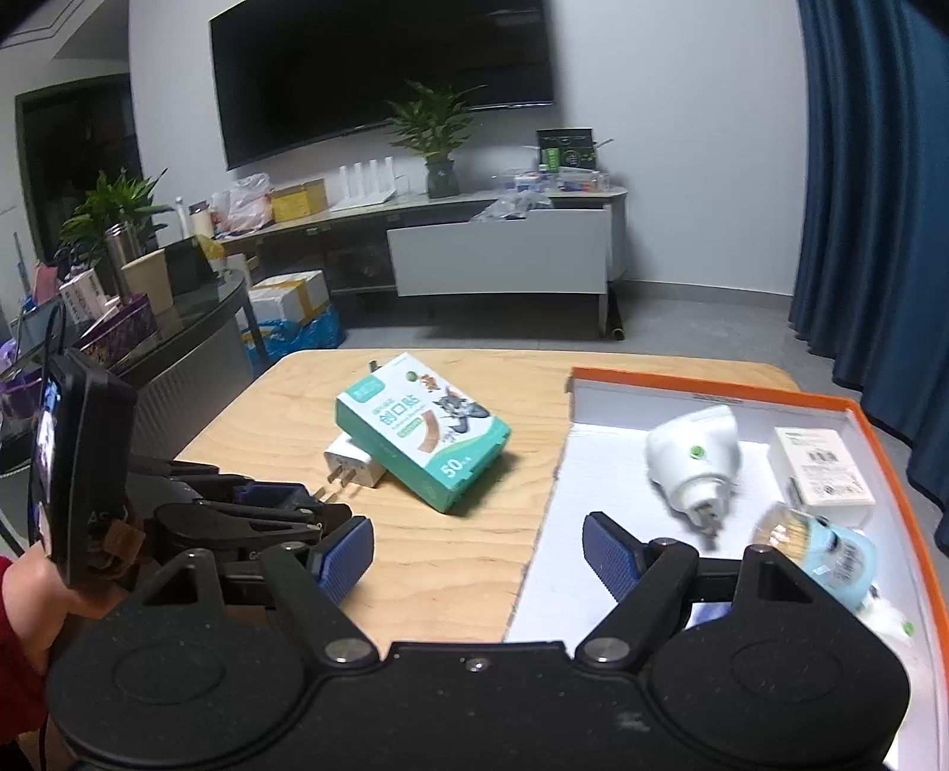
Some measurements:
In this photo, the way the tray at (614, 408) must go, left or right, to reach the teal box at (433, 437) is left.
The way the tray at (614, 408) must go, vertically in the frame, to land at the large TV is up.
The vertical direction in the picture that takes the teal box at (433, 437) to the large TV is up.
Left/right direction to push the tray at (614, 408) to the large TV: left.
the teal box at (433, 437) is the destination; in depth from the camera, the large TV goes closer
